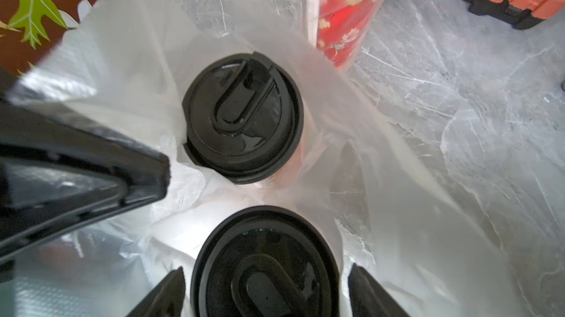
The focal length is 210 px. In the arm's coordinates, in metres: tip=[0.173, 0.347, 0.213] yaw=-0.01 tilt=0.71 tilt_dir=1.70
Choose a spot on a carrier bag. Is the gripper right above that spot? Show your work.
Carrier bag: pixel (402, 201)
Going straight down, the gripper lands at: (279, 237)
Offset right in the image ≈ 0.165 m
Offset up in the image ≈ 0.046 m
Image right, in the arm's axes = (cos(yaw), sin(yaw)) = (cos(-0.01), sin(-0.01)) = (1.000, -0.010)
Image up, in the arm's axes = (-sin(yaw), cos(yaw)) = (0.010, 1.000)
Move = offset right × image right + offset up × image up = 0.165 × (1.000, -0.010) + 0.046 × (0.010, 1.000) = (0.165, 0.044) m
New position = tip + move = (0.173, 0.347) + (0.165, 0.044) = (0.338, 0.391) m
Distance to move = √(0.165² + 0.044²) = 0.171 m
Lined up (within 0.02 m)? 0.171 ≥ 0.02, so no
